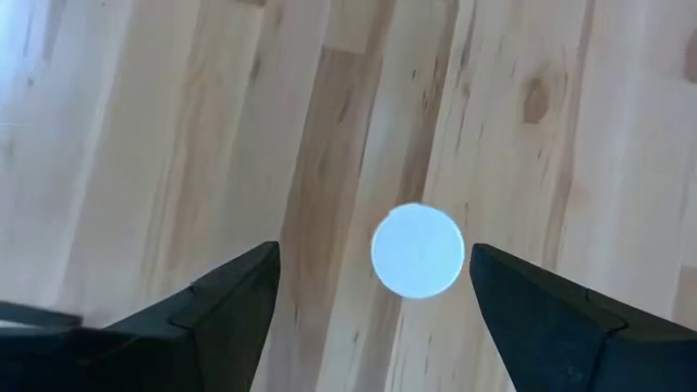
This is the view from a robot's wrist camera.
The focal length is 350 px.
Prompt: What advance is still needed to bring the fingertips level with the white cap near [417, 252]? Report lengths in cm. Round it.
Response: 5 cm

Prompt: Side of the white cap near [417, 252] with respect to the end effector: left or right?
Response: right

